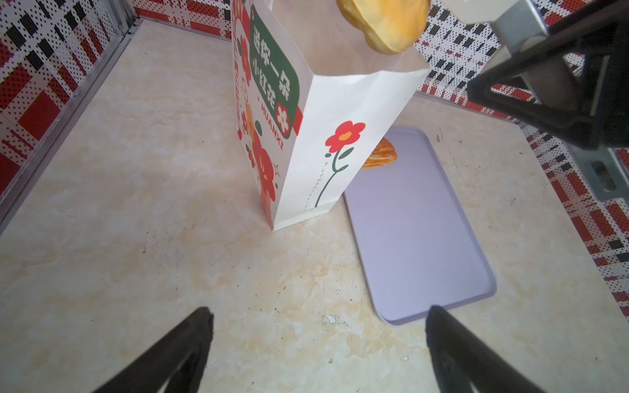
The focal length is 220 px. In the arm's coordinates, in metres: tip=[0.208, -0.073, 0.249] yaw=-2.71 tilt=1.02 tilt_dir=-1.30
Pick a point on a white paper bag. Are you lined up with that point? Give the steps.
White paper bag: at (340, 119)
Where the gripper would land if lowered vertically: (272, 330)
Error right in the picture ≈ 0.024 m
Error up in the picture ≈ 0.135 m
Picture right, in the arm's axes = (cos(yaw), sin(yaw)) = (cos(-2.71), sin(-2.71)) = (-0.908, -0.418)
Picture up, in the arm's axes = (-sin(yaw), cos(yaw)) = (0.418, -0.908)
Move = error right × picture right + error up × picture up = 0.024 × (-0.908, -0.418) + 0.135 × (0.418, -0.908) = (0.035, -0.133) m
New position = tip + move = (0.208, -0.073) + (0.035, -0.133) = (0.243, -0.206) m
Distance to move = √(0.035² + (-0.133)²) = 0.138 m
Lined up (within 0.02 m)? 0.138 ≥ 0.02, so no
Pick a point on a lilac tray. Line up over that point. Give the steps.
Lilac tray: at (418, 238)
Where the gripper would land if lowered vertically: (272, 330)
Error right in the picture ≈ 0.262 m
Error up in the picture ≈ 0.140 m
Picture right, in the arm's axes = (cos(yaw), sin(yaw)) = (cos(-2.71), sin(-2.71)) = (-0.908, -0.418)
Picture up, in the arm's axes = (-sin(yaw), cos(yaw)) = (0.418, -0.908)
Move = error right × picture right + error up × picture up = 0.262 × (-0.908, -0.418) + 0.140 × (0.418, -0.908) = (-0.179, -0.237) m
New position = tip + move = (0.208, -0.073) + (-0.179, -0.237) = (0.029, -0.310) m
Distance to move = √((-0.179)² + (-0.237)²) = 0.297 m
Lined up to begin with (within 0.02 m)? 0.297 ≥ 0.02, so no
